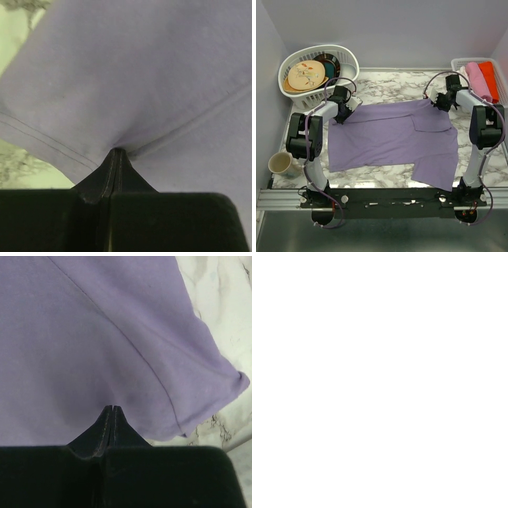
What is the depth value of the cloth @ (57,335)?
12.8 centimetres
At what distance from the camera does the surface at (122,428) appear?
9.9 centimetres
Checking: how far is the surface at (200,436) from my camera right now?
21.4 centimetres
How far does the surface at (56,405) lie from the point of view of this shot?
14.6 centimetres
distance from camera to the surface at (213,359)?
15.5 centimetres
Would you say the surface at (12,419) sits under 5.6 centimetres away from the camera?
No
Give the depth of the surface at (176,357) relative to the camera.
14.4 centimetres
